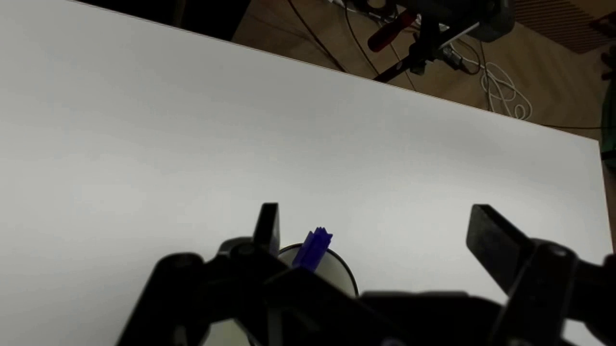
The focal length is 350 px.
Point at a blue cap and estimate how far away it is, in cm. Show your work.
Position in the image: (313, 249)
Edge pixels: (302, 244), (323, 256)
Span in pixels = √((323 − 302)² + (256 − 244)²) = 24 px
Actual span ≈ 1.7 cm
Depth = focal length × actual span ÷ span in pixels = 350 × 1.7 ÷ 24 = 24.8 cm
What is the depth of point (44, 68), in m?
0.290
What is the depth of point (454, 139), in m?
0.493
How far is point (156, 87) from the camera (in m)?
0.327
